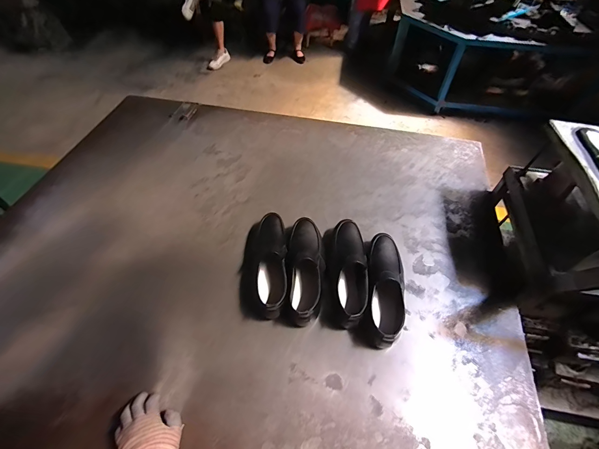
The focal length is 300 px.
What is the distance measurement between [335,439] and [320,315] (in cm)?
25.1

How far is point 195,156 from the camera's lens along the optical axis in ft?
3.472

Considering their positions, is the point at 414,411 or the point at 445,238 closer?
the point at 414,411

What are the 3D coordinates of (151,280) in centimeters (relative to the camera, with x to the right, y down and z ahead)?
(-38.8, 14.7, 78.8)

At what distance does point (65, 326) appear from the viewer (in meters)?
0.721

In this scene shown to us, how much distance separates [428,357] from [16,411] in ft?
2.853

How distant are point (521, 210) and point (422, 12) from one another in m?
2.113

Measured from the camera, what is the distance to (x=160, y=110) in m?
1.225

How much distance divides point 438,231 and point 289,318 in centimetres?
50.9

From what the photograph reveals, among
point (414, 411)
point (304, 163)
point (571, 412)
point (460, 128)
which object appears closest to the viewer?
point (414, 411)

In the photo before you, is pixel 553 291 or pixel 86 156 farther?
pixel 86 156

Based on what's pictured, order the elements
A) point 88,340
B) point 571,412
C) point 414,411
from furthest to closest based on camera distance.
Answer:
1. point 571,412
2. point 88,340
3. point 414,411

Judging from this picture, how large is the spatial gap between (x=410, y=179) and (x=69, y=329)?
3.435ft

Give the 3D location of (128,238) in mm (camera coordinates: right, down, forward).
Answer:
(-486, 39, 856)

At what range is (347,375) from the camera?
0.653m

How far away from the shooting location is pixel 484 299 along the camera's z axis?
0.765m

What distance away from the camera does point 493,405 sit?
63.3cm

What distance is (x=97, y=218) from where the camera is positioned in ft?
2.946

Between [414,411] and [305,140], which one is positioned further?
[305,140]

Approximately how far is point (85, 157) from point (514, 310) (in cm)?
141.3

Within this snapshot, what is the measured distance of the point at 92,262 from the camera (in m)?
0.812

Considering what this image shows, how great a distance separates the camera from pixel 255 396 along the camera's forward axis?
63.0 centimetres

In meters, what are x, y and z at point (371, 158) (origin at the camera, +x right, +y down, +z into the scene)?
(0.258, -0.236, 1.073)
